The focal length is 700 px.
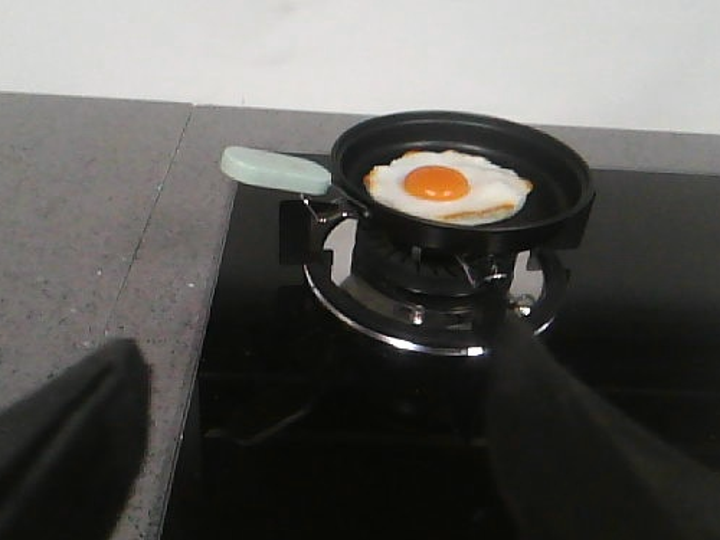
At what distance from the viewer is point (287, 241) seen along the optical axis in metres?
0.459

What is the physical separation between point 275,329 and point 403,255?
93mm

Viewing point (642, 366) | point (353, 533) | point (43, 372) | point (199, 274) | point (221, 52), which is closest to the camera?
point (353, 533)

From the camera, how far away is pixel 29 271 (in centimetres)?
46.6

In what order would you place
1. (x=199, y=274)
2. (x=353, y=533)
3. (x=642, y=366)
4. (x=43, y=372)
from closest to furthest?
(x=353, y=533)
(x=43, y=372)
(x=642, y=366)
(x=199, y=274)

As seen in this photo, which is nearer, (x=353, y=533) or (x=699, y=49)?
(x=353, y=533)

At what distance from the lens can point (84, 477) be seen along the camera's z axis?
0.088 m

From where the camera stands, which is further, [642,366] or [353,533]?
[642,366]

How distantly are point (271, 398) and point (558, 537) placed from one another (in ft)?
1.024

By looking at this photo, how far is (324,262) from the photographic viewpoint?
472mm

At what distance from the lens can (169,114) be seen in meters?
0.674

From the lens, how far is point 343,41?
665 millimetres

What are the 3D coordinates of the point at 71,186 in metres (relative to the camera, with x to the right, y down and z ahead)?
(-0.230, -0.066, 0.555)

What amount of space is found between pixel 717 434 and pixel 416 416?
165 millimetres

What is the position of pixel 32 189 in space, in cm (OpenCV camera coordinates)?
(-25.7, -6.3, 54.6)

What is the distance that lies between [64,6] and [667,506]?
0.686 m

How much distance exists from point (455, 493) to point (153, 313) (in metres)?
0.213

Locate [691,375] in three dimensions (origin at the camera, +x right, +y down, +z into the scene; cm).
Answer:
(19.8, 6.2, 43.7)

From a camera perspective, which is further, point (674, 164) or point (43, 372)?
point (674, 164)

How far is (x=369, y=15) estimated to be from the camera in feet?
2.138

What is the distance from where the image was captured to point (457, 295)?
1.446ft

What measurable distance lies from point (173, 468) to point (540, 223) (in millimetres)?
233

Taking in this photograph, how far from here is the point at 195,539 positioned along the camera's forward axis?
0.323 m
